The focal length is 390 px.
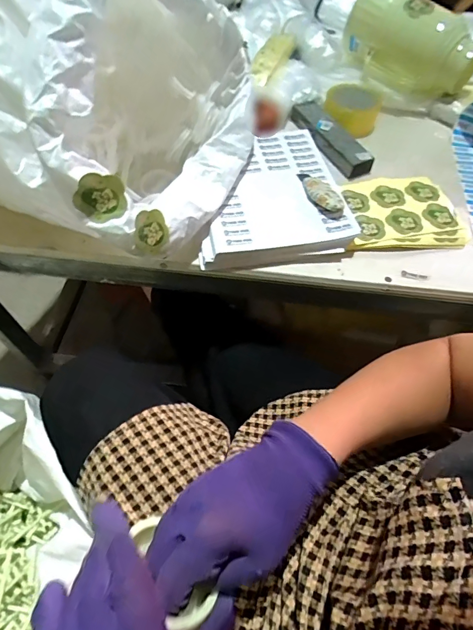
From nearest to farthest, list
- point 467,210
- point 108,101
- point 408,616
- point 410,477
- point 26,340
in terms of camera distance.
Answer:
point 408,616
point 410,477
point 108,101
point 467,210
point 26,340

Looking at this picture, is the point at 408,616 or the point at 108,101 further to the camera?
the point at 108,101

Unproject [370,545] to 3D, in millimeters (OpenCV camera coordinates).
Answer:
(104, 180, 304)

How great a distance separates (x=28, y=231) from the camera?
554 mm

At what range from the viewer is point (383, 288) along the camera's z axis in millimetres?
545

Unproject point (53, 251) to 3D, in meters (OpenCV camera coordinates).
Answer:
(-0.265, -0.093, 0.566)

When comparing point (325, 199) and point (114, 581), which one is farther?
point (325, 199)

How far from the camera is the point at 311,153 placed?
0.646 metres

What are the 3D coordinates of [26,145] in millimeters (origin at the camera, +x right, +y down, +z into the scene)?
(-229, -185, 425)

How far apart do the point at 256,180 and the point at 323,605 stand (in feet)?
1.742

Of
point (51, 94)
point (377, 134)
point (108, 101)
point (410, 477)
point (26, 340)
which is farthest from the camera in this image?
point (26, 340)

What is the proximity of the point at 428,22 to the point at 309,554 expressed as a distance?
845 mm

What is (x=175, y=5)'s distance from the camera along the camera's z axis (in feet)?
1.649

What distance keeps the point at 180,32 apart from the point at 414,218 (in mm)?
421

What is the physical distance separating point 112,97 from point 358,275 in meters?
0.407

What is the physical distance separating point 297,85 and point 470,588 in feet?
2.620

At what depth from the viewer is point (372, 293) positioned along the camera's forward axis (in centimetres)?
55.5

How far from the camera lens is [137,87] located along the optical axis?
543 mm

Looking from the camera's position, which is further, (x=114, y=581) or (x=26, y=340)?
(x=26, y=340)

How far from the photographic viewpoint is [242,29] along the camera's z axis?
0.851m

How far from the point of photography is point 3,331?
2.676ft

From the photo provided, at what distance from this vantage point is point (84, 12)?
0.388 metres

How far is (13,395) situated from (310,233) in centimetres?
53.7
